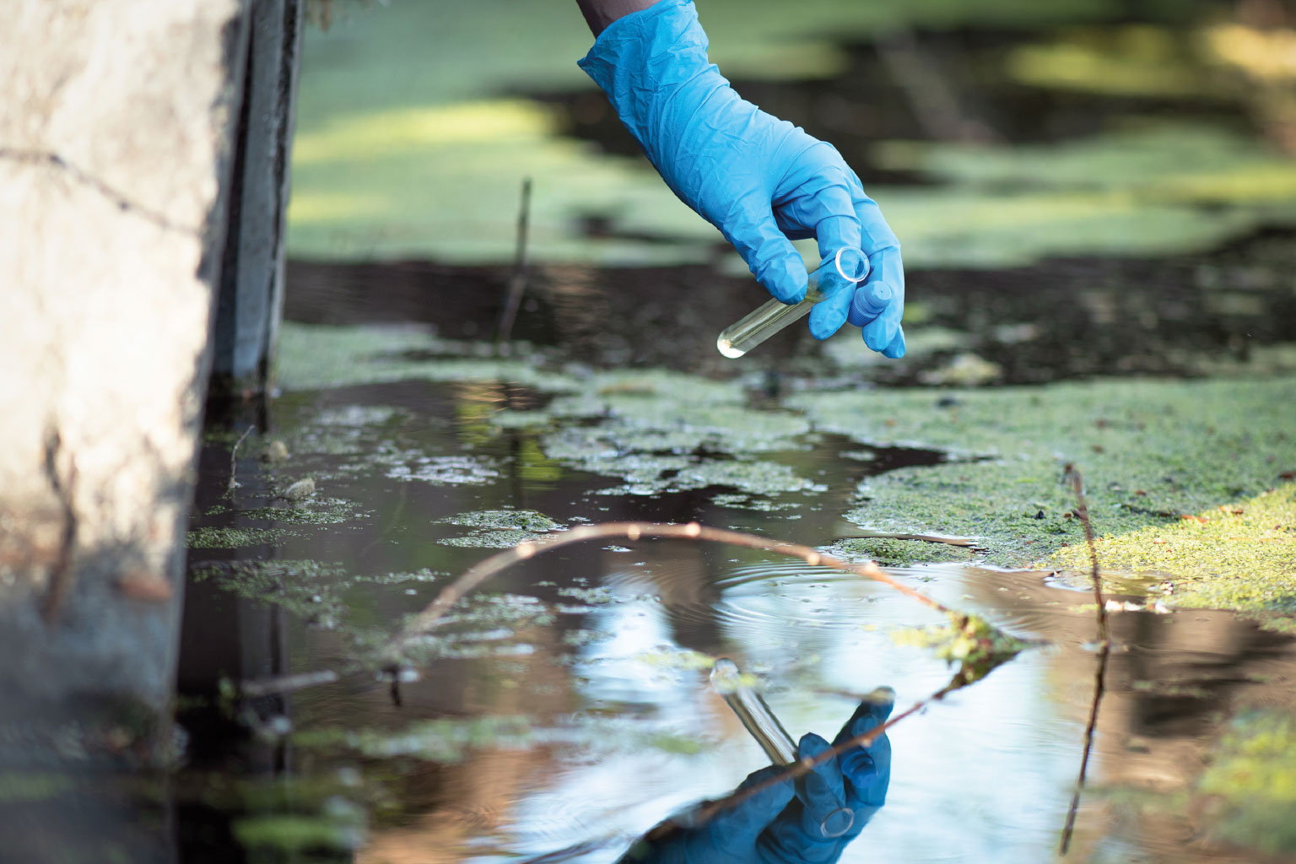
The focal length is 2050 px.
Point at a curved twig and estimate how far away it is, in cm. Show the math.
Location: (631, 534)
Edges: (406, 623), (938, 604)
Span in the image = √((938 − 406)² + (623 − 604)²) = 532 px
Physical span ≈ 35.0 cm
Distance from the camera = focal length × physical span ÷ span in the image = 2050 × 35.0 ÷ 532 = 134.9 cm
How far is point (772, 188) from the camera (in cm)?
162.4
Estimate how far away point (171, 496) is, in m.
1.182
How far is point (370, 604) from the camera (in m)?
1.383
